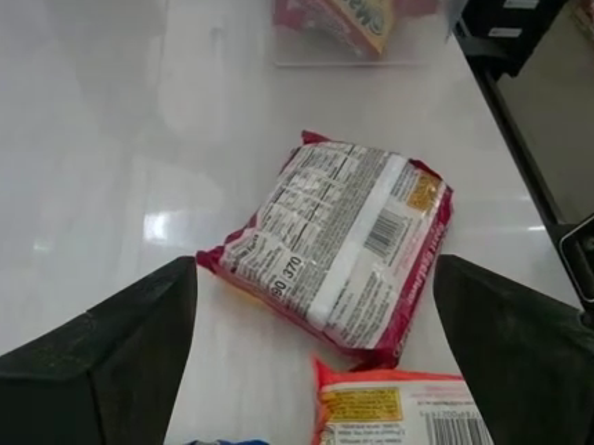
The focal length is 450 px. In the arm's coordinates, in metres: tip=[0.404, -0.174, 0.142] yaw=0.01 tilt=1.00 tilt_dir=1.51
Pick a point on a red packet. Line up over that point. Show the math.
Red packet: at (337, 246)
Spot straight below the gripper: (270, 411)
Offset right in the image ≈ 0.032 m
Offset up in the image ≈ 0.073 m
Image right, in the arm's axes = (cos(yaw), sin(yaw)) = (cos(0.01), sin(0.01)) = (1.000, 0.010)
Image up, in the arm's axes = (-sin(yaw), cos(yaw)) = (-0.010, 1.000)
Move = offset right · image right + offset up · image up = 0.032 · (1.000, 0.010) + 0.073 · (-0.010, 1.000) = (0.031, 0.073) m
Goal = tip + move = (0.404, -0.174) + (0.031, 0.073) = (0.435, -0.101) m
Distance to move = √(0.031² + 0.073²) = 0.079 m
Already lined up (within 0.02 m)? 0.079 ≥ 0.02, so no
